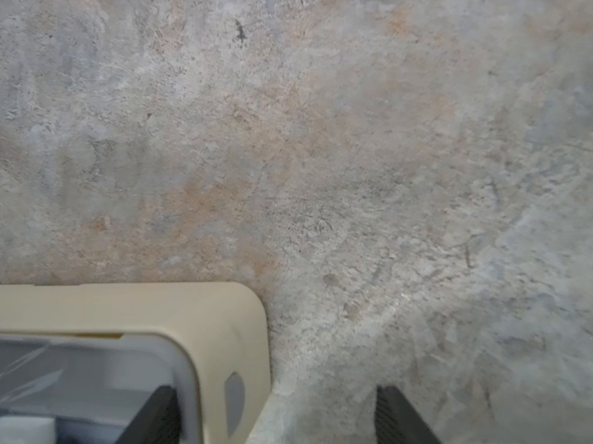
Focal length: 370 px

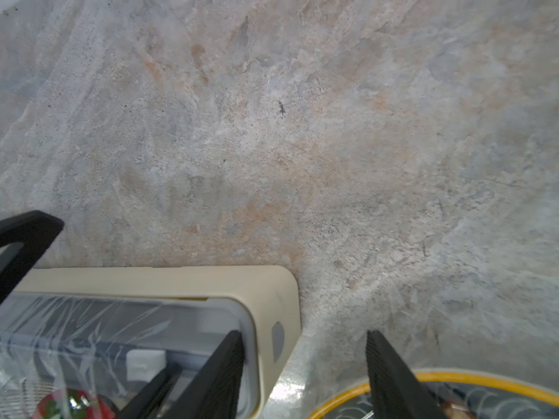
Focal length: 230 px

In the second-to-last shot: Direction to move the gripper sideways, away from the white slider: right.
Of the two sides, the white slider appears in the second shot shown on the left.
